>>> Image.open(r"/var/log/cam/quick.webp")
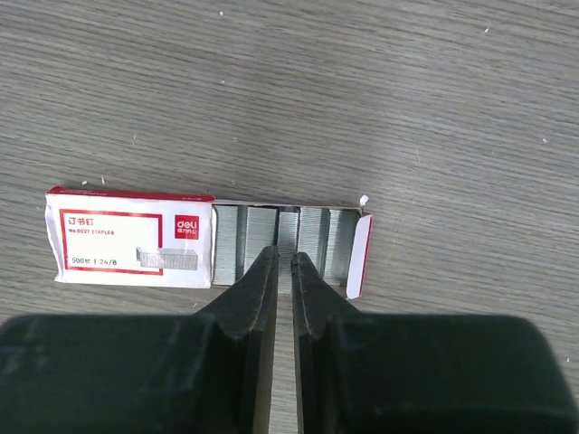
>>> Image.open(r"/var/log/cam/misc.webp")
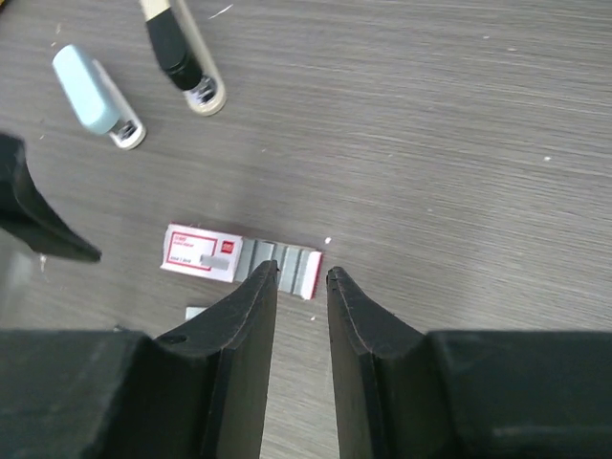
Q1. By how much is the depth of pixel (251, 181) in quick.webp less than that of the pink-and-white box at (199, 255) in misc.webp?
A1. 15.5 cm

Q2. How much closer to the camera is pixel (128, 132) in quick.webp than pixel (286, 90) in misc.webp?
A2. 17.5 cm

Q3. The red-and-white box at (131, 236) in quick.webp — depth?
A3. Approximately 14.7 cm

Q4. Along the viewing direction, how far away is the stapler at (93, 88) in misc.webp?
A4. Approximately 31.0 cm

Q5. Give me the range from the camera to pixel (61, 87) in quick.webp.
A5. Approximately 14.5 cm

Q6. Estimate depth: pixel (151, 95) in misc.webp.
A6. Approximately 35.4 cm

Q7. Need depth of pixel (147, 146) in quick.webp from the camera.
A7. Approximately 15.1 cm

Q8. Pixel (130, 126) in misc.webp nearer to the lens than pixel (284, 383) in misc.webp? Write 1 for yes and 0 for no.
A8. 0

